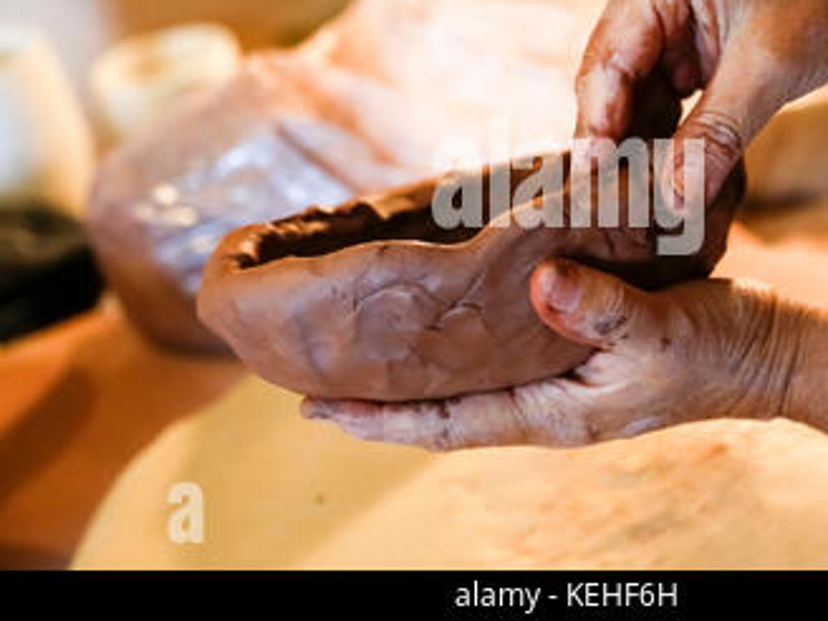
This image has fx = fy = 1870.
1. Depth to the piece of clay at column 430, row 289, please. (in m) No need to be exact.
around 0.62 meters
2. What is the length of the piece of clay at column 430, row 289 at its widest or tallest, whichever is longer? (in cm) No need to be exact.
around 18 centimeters
